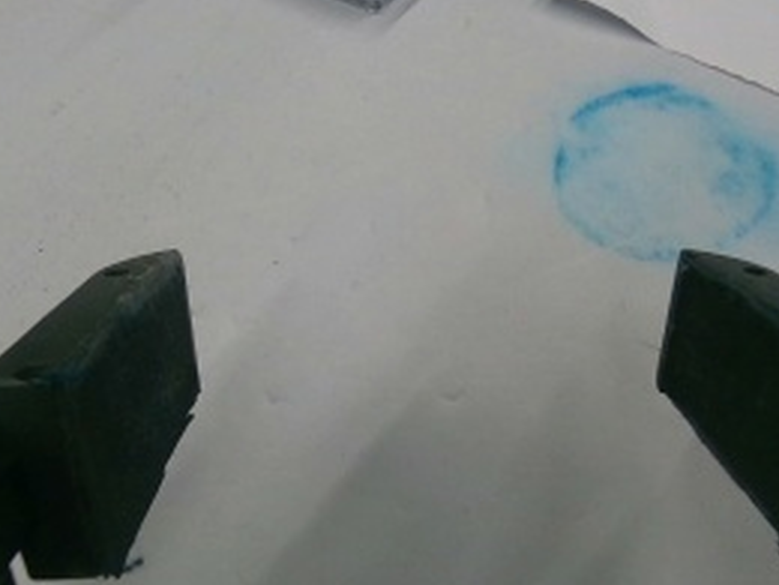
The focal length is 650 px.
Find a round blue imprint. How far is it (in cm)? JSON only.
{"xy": [666, 178], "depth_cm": 14.1}
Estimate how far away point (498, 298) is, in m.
0.135
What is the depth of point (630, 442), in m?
0.116
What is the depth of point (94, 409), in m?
0.074
